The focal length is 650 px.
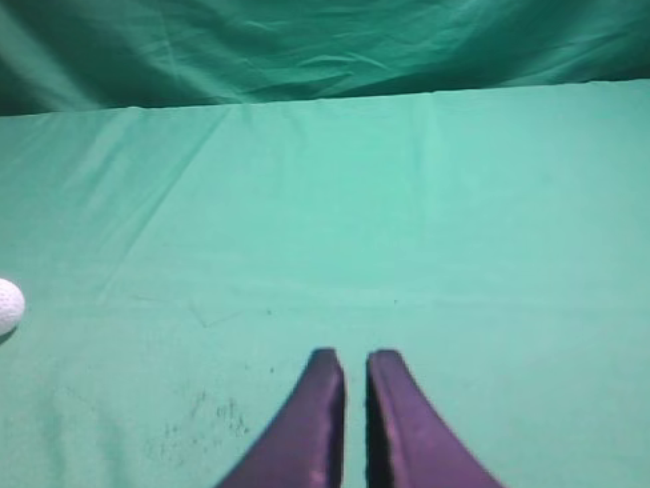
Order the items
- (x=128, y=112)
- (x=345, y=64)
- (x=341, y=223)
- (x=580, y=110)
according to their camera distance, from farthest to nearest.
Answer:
(x=128, y=112)
(x=345, y=64)
(x=580, y=110)
(x=341, y=223)

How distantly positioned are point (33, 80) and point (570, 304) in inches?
27.10

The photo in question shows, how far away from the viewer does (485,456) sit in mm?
324

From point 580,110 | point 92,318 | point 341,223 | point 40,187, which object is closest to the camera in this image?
point 92,318

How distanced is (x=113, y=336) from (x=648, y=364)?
12.90 inches

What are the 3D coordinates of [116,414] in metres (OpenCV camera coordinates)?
(-0.119, 0.097, 0.392)

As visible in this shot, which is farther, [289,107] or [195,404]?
[289,107]

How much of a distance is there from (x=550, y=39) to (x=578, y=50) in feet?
0.10

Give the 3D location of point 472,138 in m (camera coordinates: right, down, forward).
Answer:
(0.134, -0.096, 0.584)

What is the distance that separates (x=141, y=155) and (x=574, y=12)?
45.3 cm

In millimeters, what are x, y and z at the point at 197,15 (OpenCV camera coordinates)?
(-140, -252, 717)

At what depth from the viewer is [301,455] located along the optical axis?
8.2 cm

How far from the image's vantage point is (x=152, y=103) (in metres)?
0.79

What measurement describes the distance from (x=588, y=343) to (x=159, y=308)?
0.28 meters

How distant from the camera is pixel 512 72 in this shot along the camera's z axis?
2.182 feet

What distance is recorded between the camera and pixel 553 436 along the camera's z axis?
1.069ft

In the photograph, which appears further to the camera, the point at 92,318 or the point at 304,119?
the point at 304,119

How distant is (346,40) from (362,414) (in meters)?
0.45

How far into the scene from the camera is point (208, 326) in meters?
0.44

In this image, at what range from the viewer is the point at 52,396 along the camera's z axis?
0.41m

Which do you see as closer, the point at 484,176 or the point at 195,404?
the point at 195,404

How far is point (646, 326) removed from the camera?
0.37 m

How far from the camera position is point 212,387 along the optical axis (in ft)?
1.29
